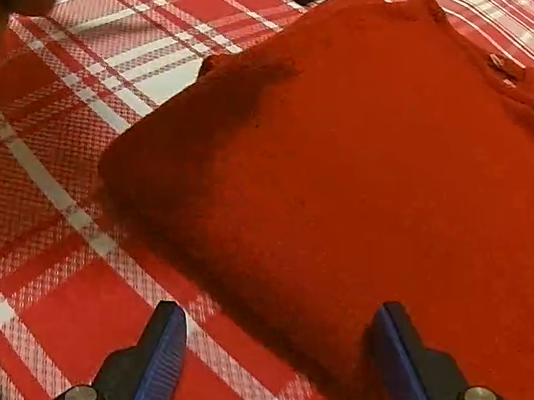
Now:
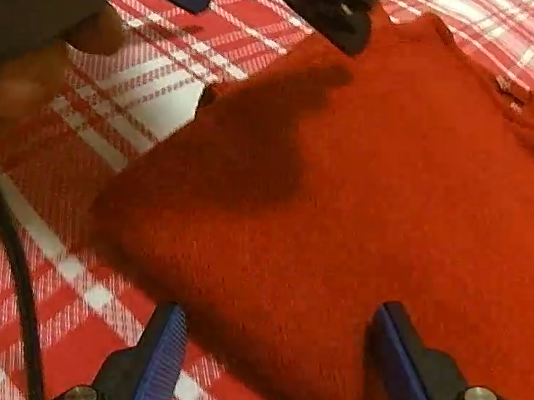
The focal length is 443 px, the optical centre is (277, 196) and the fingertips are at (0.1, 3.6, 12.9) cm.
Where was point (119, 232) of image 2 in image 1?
[123, 189]
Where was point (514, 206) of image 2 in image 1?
[510, 180]
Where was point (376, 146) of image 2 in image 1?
[368, 120]
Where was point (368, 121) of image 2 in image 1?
[359, 96]
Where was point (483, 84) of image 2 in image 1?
[475, 60]
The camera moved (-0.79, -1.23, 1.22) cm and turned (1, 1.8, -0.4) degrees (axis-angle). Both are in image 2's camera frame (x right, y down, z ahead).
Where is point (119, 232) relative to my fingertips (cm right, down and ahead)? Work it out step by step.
In image 1: (123, 189)
Lens distortion: too large to triangulate
Depth ≈ 12.4 cm
Right of the camera ≈ -4.7 cm
Down from the camera ≈ 1.1 cm
From the fingertips = (right, down, depth) − fingertips = (-4.7, 1.1, 12.4) − (0.1, 3.6, 12.9) = (-4.8, -2.5, -0.5) cm
Would the fingertips close on that exact spot? no
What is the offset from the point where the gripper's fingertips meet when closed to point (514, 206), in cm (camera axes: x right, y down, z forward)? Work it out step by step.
In image 1: (510, 180)
Lens distortion: too large to triangulate
Depth ≈ 17.7 cm
Right of the camera ≈ 10.5 cm
Down from the camera ≈ 0.4 cm
From the fingertips = (right, down, depth) − fingertips = (10.5, 0.4, 17.7) − (0.1, 3.6, 12.9) = (10.4, -3.2, 4.8) cm
Would the fingertips close on that exact spot? no
